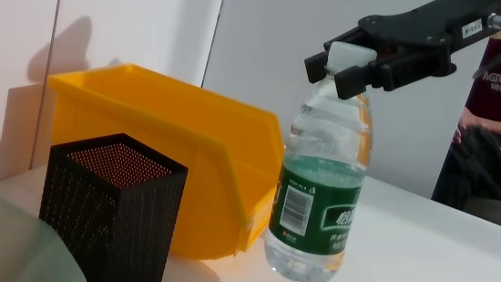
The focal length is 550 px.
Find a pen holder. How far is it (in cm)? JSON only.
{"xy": [111, 226], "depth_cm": 35.7}
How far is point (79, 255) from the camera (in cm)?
37.6
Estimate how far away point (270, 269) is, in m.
0.514
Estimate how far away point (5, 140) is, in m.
0.540
